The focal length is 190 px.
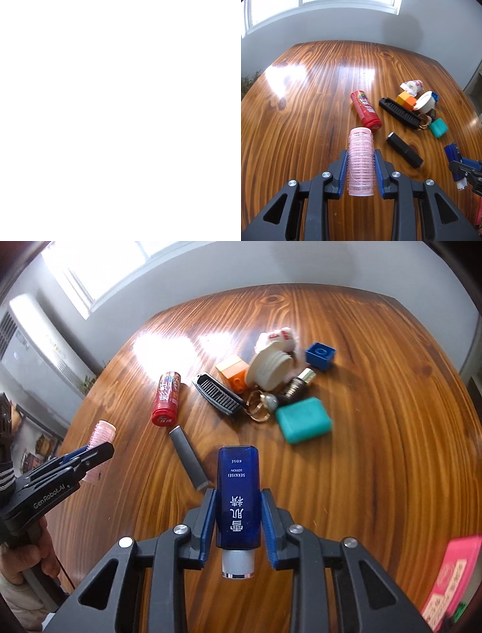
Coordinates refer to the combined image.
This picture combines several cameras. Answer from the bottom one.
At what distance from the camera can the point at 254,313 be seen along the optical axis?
341 millimetres

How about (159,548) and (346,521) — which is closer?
(159,548)

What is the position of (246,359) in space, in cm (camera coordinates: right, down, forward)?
(1.3, -13.3, 26.3)

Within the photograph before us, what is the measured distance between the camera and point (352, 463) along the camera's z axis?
156 millimetres

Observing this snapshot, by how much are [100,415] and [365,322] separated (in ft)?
2.02

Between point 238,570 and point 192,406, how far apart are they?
0.21 metres

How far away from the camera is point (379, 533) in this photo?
119 millimetres

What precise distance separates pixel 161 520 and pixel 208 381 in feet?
0.60

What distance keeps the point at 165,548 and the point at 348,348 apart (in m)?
0.32

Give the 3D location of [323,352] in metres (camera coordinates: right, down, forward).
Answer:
(0.115, -0.125, 0.206)

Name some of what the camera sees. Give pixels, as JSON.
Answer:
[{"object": "pink box", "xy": [452, 570]}]

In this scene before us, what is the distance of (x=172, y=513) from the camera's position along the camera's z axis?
0.18 metres

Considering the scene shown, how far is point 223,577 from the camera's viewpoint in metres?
0.14

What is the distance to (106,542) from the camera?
0.19m

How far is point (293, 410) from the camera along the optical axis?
18.1 centimetres

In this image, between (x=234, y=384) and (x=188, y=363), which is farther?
(x=188, y=363)

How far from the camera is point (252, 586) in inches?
5.19

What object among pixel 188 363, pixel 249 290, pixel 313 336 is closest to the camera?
pixel 313 336
